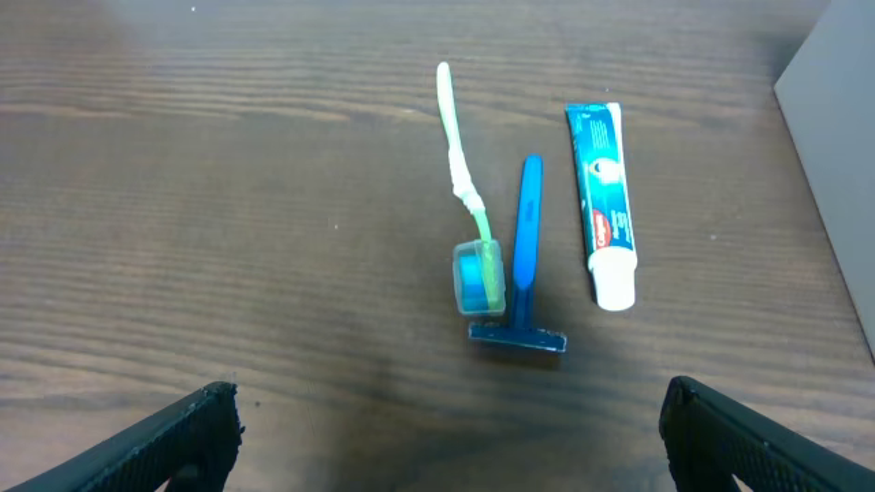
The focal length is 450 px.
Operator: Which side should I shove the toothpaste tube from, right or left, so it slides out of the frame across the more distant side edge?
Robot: right
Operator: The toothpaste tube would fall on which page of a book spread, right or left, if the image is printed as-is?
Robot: right
